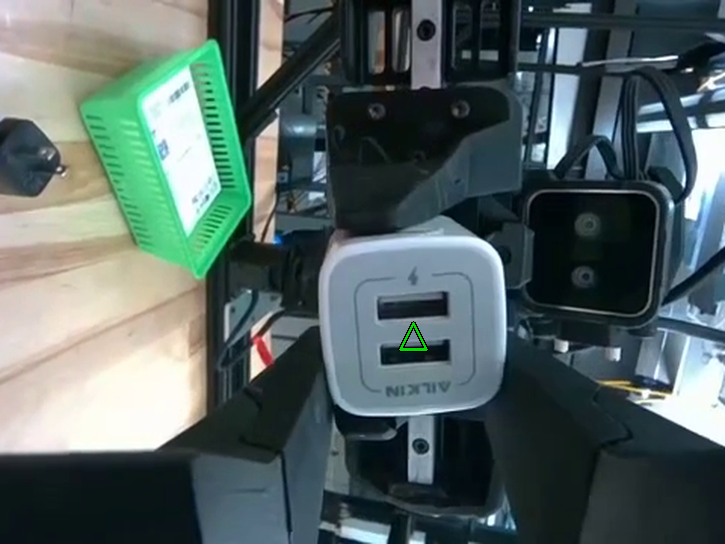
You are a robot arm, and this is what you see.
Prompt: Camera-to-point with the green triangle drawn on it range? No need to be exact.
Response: About 8 centimetres

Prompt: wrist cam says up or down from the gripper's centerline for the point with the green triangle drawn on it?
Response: Up

